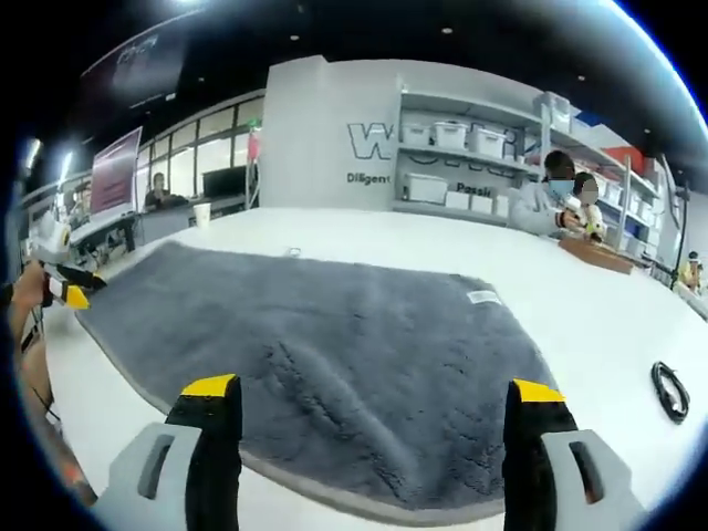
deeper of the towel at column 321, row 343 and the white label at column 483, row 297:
The white label.
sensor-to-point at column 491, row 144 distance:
1.7 m.
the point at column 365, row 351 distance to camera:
0.2 m.
